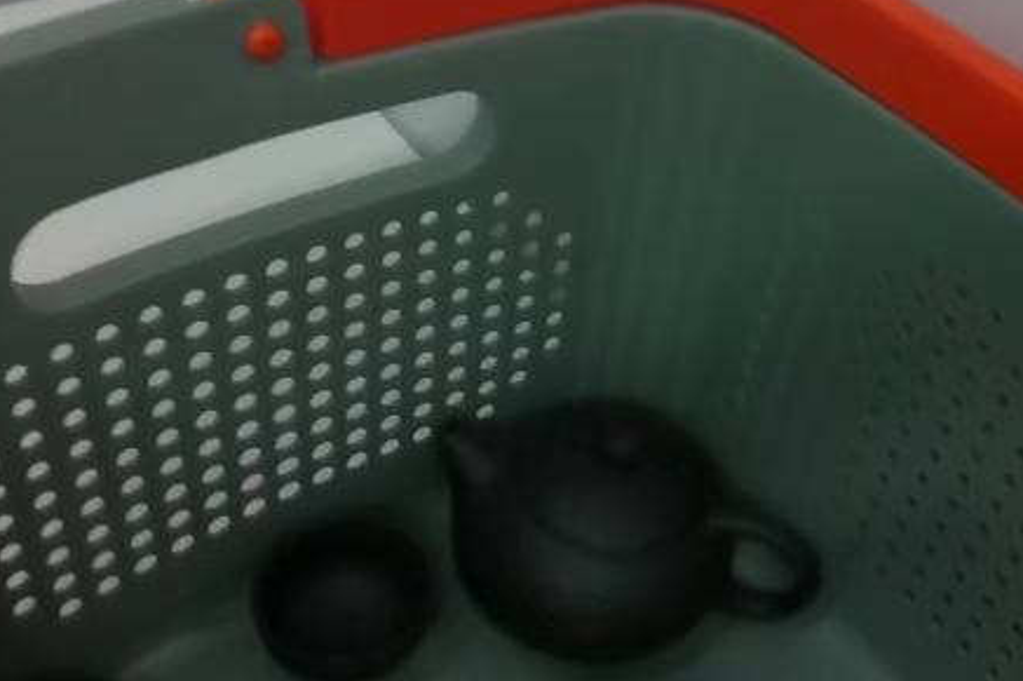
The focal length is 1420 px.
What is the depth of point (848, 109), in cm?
34.7
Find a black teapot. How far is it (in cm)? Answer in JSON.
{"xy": [599, 527], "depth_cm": 38.8}
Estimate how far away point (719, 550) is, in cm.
40.9
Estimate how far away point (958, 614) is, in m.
0.39
